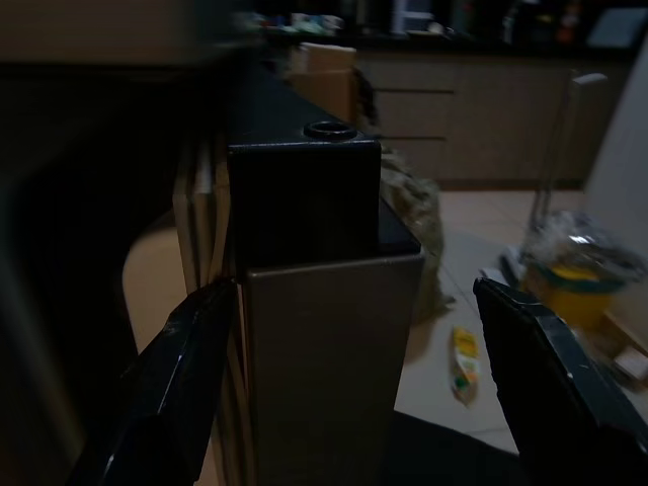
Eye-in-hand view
Prompt: How far apart are point (x=548, y=325) and point (x=372, y=290) in real space, point to point? (Unit: centimeters) Roughly is fine.
Response: 4 cm.

Prompt: How far into the scene is point (x=392, y=277), counting from the camera? (Unit: centimeters) Roughly is fine.
Response: 10 cm.

Prompt: Quick one: depth of point (x=234, y=238)? (Unit: centimeters) Roughly is fine.
Response: 9 cm.

Prompt: Distance from camera: which is greater, point (x=372, y=290) or point (x=548, y=325)?
Response: Point (x=372, y=290).

Prompt: Estimate depth: point (x=188, y=305). (Unit: centimeters) Roughly is fine.
Response: 9 cm.

Prompt: How far is point (x=188, y=305) away from point (x=334, y=260)? (Unit: centimeters) Roughly is fine.
Response: 3 cm.

